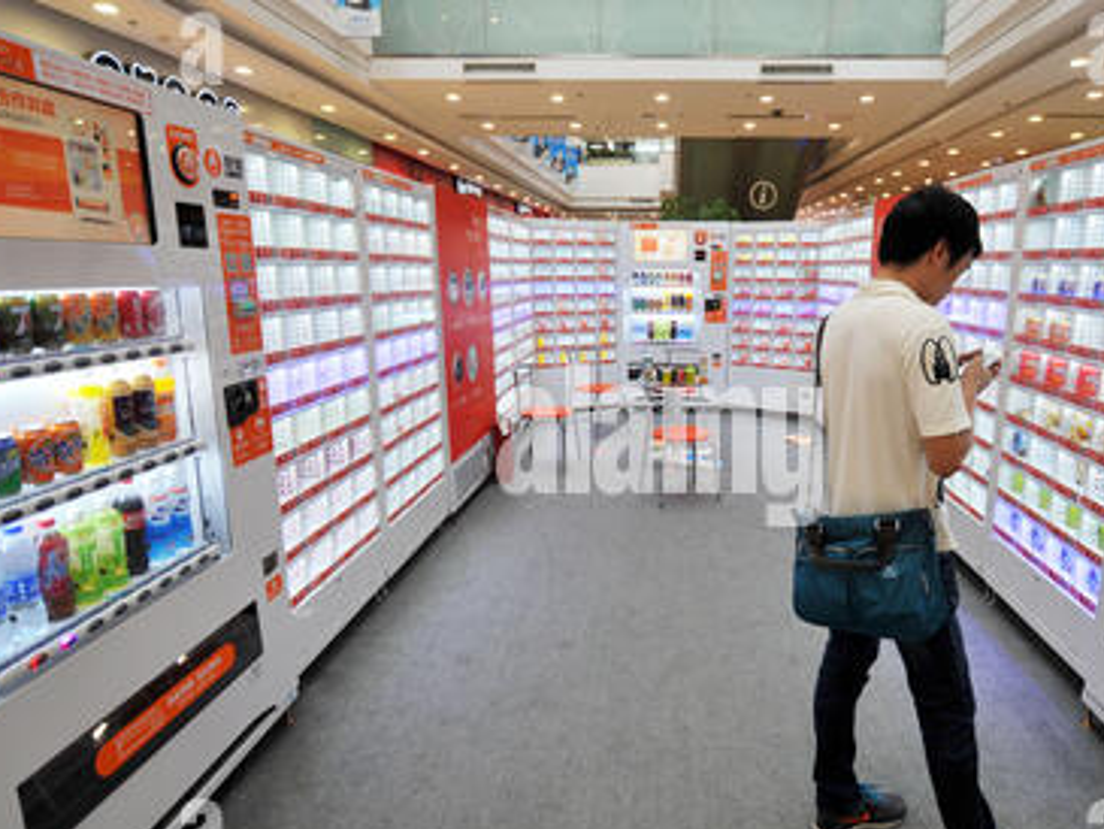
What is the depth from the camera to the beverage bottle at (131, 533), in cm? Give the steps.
Edge pixels: (127, 490), (141, 575)
Physical size parallel to the image plane ≈ 29.1 cm
Size in pixels = √((141 − 127)² + (575 − 490)²) = 86 px
Focal length ≈ 780 px
Depth = focal length × physical size / size in pixels = 780 × 29.1 / 86 = 263.9 cm
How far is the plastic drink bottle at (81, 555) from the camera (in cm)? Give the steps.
Edge pixels: (80, 513), (88, 606)
Physical size parallel to the image plane ≈ 29.4 cm
Size in pixels = √((88 − 80)² + (606 − 513)²) = 93 px
Depth = focal length × physical size / size in pixels = 780 × 29.4 / 93 = 246.6 cm
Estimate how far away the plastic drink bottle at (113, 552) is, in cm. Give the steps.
Edge pixels: (106, 508), (114, 590)
Physical size parallel to the image plane ≈ 27.2 cm
Size in pixels = √((114 − 106)² + (590 − 508)²) = 82 px
Depth = focal length × physical size / size in pixels = 780 × 27.2 / 82 = 258.7 cm
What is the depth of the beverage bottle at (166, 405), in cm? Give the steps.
Edge pixels: (164, 374), (169, 442)
Physical size parallel to the image plane ≈ 24.6 cm
Size in pixels = √((169 − 164)² + (442 − 374)²) = 68 px
Depth = focal length × physical size / size in pixels = 780 × 24.6 / 68 = 282.2 cm
